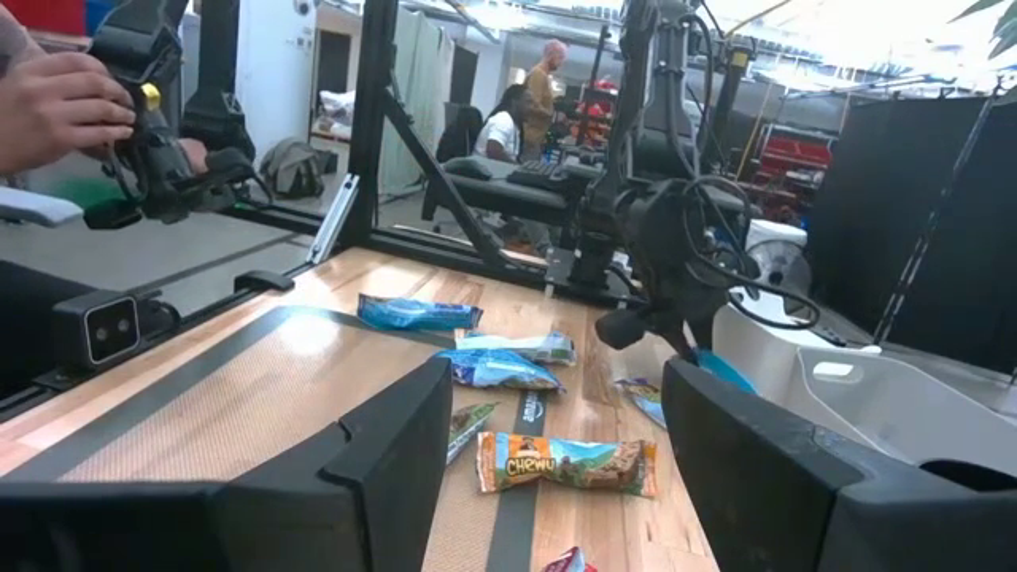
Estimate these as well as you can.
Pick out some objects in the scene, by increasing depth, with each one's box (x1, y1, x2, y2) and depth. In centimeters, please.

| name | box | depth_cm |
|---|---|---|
| orange chewy bar | [477, 432, 656, 497] | 35.1 |
| blue snack wrapper | [437, 350, 564, 391] | 46.6 |
| white plastic bin | [771, 348, 1017, 477] | 52.0 |
| blue snack wrapper | [617, 378, 666, 429] | 52.0 |
| blue snack wrapper | [358, 294, 483, 330] | 54.6 |
| gray backpack | [259, 138, 324, 199] | 445.1 |

